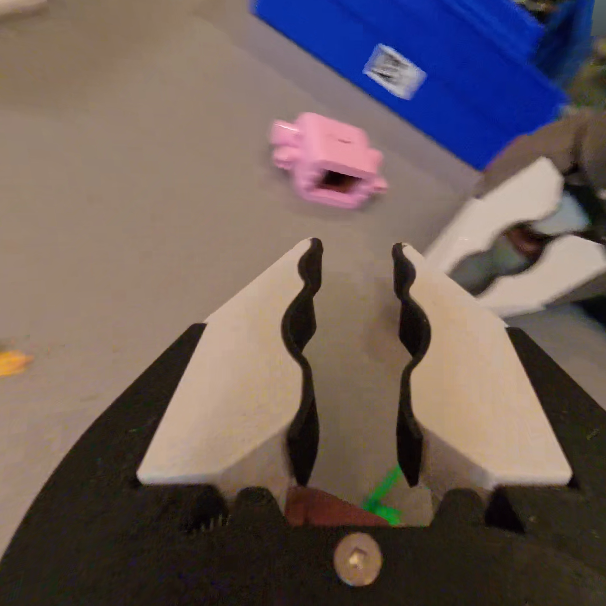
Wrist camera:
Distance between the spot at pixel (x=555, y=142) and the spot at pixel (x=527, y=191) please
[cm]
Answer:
The distance is about 2.9 cm.
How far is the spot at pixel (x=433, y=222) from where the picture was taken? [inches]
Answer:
Roughly 12.2 in from the viewpoint.
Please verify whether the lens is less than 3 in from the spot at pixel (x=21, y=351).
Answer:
Nope.
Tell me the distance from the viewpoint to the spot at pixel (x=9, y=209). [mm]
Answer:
Estimated at 183 mm.
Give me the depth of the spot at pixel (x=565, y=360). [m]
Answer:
0.293 m from the camera.
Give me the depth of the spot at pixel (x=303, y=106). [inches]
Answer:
12.3 in.
